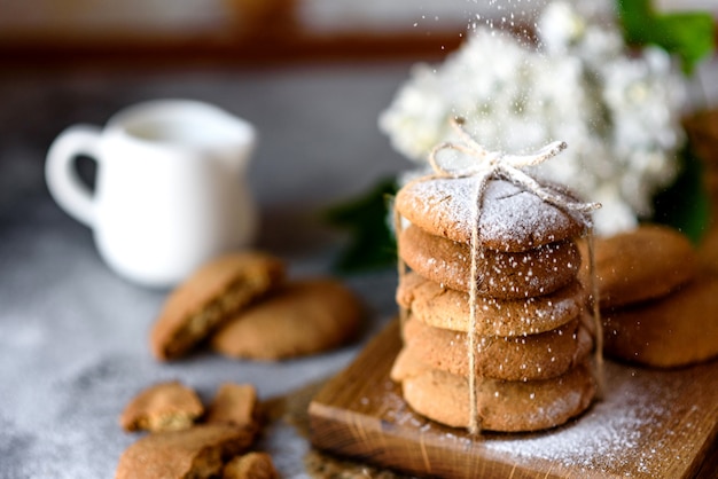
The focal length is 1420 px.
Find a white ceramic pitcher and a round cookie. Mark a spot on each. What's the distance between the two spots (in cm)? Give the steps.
White ceramic pitcher: pixel (160, 187), depth ≈ 60.0 cm
Round cookie: pixel (498, 399), depth ≈ 48.2 cm
Offset in the image plane ≈ 15.2 cm
Depth offset = 60.0 - 48.2 = 11.8 cm
Straight-line distance = √(offset in the image plane² + depth offset²) = √(15.2² + 11.8²) = 19.2 cm
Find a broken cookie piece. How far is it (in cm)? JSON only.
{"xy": [162, 408], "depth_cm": 51.9}
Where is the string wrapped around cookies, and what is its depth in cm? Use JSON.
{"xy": [493, 265], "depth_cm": 46.8}
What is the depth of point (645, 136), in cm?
59.0
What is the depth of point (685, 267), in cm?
52.9
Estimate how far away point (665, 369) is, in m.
0.510
